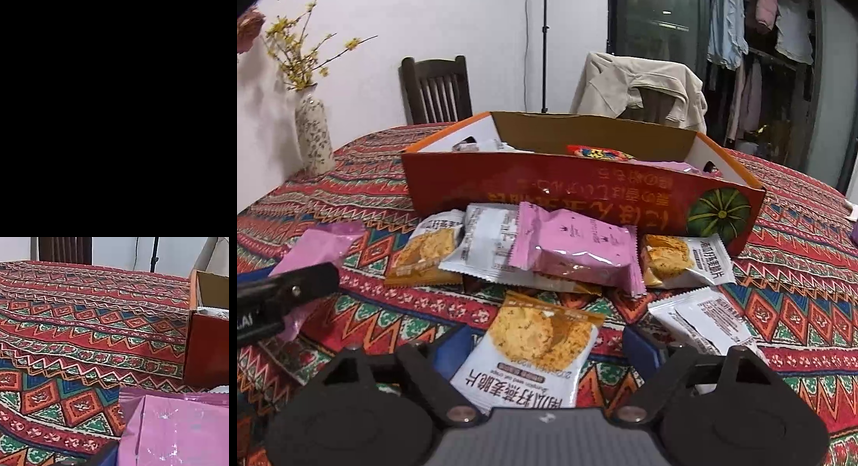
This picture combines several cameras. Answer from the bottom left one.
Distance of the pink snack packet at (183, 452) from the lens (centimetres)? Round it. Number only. 14
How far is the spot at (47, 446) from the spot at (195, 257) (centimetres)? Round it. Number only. 185
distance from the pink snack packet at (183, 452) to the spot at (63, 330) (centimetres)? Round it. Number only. 28
